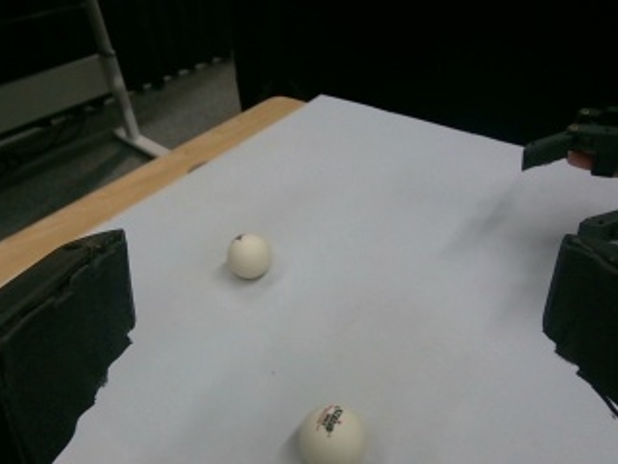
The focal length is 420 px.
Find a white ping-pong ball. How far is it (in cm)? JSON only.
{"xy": [331, 430], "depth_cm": 23.9}
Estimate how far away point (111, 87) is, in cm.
171.6
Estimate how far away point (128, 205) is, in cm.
50.8
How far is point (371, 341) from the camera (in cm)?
32.8
